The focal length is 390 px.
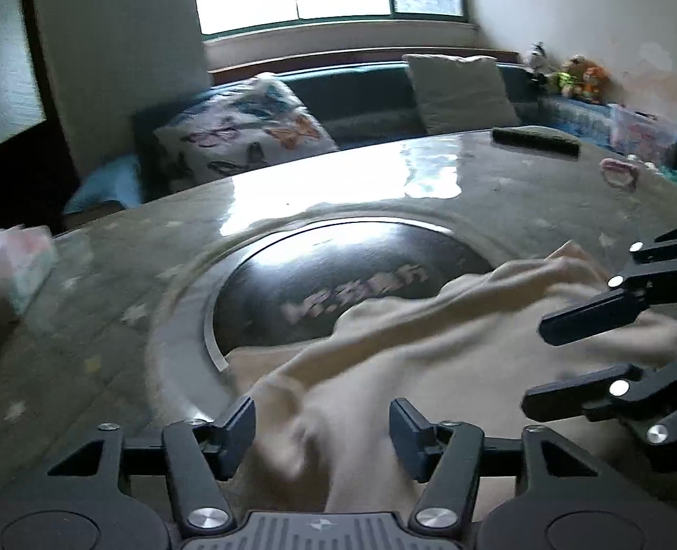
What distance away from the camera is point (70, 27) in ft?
4.136

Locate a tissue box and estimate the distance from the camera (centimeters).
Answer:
(15, 267), 31.3 centimeters

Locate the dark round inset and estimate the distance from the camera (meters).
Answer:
(346, 267), 0.324 meters

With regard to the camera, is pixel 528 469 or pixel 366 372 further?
pixel 366 372

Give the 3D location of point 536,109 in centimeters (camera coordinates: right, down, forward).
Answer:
(123.5, -105.6, 208.1)

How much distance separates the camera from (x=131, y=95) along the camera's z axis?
5.137 feet

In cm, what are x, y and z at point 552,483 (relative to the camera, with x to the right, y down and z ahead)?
(4.4, 4.1, 6.2)

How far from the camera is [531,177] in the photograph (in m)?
0.471

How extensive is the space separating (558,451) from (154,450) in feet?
0.339

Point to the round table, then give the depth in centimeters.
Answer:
(109, 310), 30.6 centimeters

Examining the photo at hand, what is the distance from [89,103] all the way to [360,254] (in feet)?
6.147

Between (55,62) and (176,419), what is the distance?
202.6 centimetres

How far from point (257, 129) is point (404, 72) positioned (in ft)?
2.941

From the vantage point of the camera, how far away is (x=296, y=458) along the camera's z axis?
0.160 m

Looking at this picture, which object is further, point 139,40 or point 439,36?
point 439,36

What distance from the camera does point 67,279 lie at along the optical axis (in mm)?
365

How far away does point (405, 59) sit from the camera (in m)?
1.805

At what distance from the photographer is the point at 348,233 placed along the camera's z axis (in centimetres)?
37.2

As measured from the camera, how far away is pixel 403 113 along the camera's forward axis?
1932 millimetres

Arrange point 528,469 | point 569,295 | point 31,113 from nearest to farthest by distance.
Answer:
point 528,469
point 569,295
point 31,113

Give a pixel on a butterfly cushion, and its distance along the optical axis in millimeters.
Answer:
(242,129), 1453 millimeters

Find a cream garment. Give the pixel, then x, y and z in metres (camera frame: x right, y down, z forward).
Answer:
(426,361), at (0.049, 0.047, 0.210)
